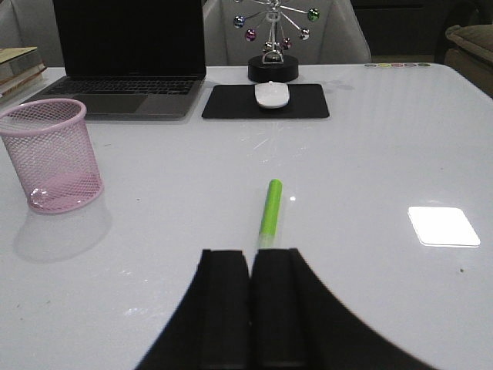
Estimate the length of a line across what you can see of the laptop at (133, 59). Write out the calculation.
Physical size ≈ 29.5 cm
Edges: (63, 59), (204, 59)
Size in pixels = 204 - 63 = 141 px
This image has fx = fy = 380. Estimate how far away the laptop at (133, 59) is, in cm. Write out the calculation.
Depth = focal length × physical size / size in pixels = 380 × 29.5 / 141 = 79.5 cm
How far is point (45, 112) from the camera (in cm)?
42.6
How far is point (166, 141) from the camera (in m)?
0.551
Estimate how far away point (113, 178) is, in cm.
47.0
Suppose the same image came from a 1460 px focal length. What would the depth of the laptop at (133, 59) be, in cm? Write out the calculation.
Depth = focal length × physical size / size in pixels = 1460 × 29.5 / 141 = 305.5 cm
